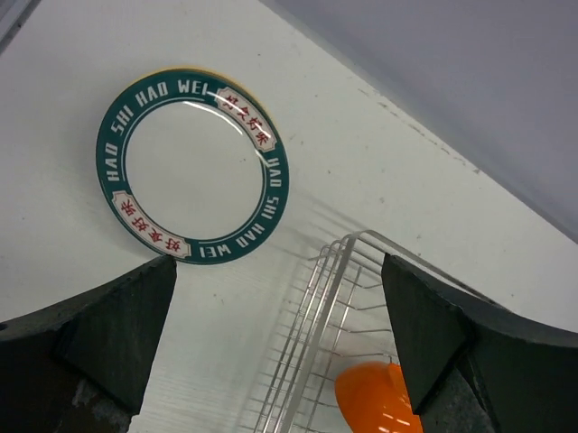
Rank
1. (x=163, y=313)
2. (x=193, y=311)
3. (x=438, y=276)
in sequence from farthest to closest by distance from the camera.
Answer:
1. (x=438, y=276)
2. (x=193, y=311)
3. (x=163, y=313)

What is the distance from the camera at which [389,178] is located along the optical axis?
53.9 centimetres

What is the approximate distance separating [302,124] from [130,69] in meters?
0.216

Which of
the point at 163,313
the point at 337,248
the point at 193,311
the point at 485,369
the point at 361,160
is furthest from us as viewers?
the point at 361,160

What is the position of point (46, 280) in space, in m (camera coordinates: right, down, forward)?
(-0.233, 0.058, 0.326)

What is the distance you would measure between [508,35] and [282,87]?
0.287 m

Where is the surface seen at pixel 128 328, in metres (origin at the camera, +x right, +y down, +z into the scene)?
(-0.051, 0.033, 0.106)

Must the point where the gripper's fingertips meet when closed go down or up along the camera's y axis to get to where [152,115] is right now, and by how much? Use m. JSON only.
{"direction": "up", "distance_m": 0.128}

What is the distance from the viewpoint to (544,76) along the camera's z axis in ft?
1.510

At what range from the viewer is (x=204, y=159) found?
1.248 ft

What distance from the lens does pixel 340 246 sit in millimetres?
472

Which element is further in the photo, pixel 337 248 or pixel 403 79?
pixel 403 79

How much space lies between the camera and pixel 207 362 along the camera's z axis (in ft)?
1.263

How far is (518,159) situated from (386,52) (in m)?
0.320

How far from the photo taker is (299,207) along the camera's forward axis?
0.460 metres

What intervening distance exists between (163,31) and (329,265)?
0.349m

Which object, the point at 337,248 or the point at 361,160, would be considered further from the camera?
the point at 361,160

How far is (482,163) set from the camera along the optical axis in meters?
0.647

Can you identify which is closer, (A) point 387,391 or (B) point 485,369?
(B) point 485,369

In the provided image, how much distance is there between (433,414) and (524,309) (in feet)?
2.300

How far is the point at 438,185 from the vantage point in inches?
23.12

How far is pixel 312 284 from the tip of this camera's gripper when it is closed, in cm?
31.6

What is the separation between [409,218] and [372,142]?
0.430ft

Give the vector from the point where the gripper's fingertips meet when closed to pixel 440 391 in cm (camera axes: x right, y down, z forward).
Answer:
(4.6, 2.0, -5.8)

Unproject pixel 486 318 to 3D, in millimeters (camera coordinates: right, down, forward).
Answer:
(44, 23, 79)

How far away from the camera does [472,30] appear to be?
435 mm

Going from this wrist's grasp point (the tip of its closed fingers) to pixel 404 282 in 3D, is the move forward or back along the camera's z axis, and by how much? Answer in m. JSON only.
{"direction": "back", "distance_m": 0.030}
